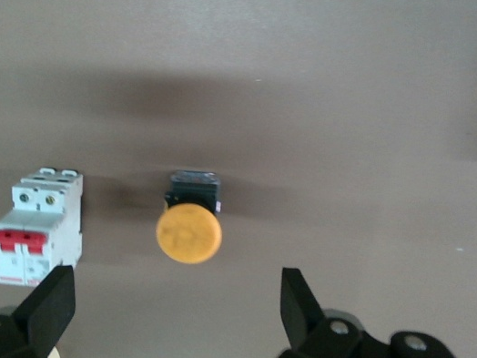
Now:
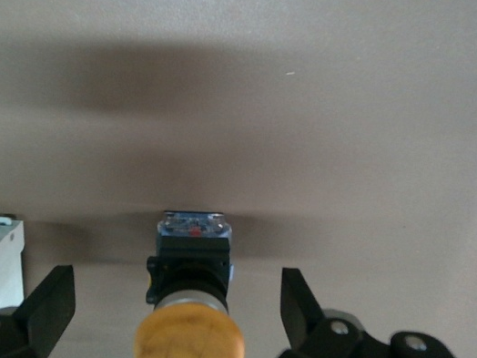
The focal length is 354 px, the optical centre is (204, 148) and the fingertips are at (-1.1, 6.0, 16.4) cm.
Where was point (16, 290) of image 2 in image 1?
[77, 220]
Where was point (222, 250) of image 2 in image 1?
[212, 191]
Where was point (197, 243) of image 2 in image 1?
[196, 186]
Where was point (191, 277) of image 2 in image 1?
[191, 199]
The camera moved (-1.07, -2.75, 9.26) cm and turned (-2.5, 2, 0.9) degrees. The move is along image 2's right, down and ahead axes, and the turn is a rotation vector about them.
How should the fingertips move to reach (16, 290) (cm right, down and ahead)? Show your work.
Same point in image 1: (77, 220)
Lens distortion: small
Corrected for the turn = (77, 220) rotated by (2.5, -2, -0.9) degrees = (65, 207)
Shift in y = 207 - 290 = -83 px
Pixels from centre = 207 - 148 = 59 px
Depth = (focal length * move down - pixels from centre * move ahead) / shift = (354 * (-2.75) - 59 * 9.26) / (-83) = (-973.5 - 546.34) / (-83) = -1519.84 / (-83) = 18.3 cm
Right of the camera = (x - centre x) * depth / focal length = (16 - 204) * 18.3 / 354 = -9.7 cm
Down from the camera = (y - centre y) * depth / focal length = (290 - 148) * 18.3 / 354 = 7.3 cm
From the fingertips = (right, down, depth) - fingertips = (-9.7, 7.3, 18.3) - (-1.1, 6.0, 16.4) = (-8.6, 1.3, 1.9) cm
Between the fingers? no
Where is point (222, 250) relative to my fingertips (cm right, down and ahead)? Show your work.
Same point in image 1: (212, 191)
Lens distortion: small
Corrected for the turn = (212, 191) rotated by (2.5, -2, -0.9) degrees = (200, 175)
Shift in y = 175 - 250 = -75 px
Pixels from centre = 175 - 148 = 27 px
Depth = (focal length * move down - pixels from centre * move ahead) / shift = (354 * (-2.75) - 27 * 9.26) / (-75) = (-973.5 - 250.02) / (-75) = -1223.52 / (-75) = 16.3 cm
Right of the camera = (x - centre x) * depth / focal length = (222 - 204) * 16.3 / 354 = 0.8 cm
Down from the camera = (y - centre y) * depth / focal length = (250 - 148) * 16.3 / 354 = 4.7 cm
From the fingertips = (right, down, depth) - fingertips = (0.8, 4.7, 16.3) - (-1.1, 6.0, 16.4) = (1.9, -1.3, -0.1) cm
Between the fingers? maybe
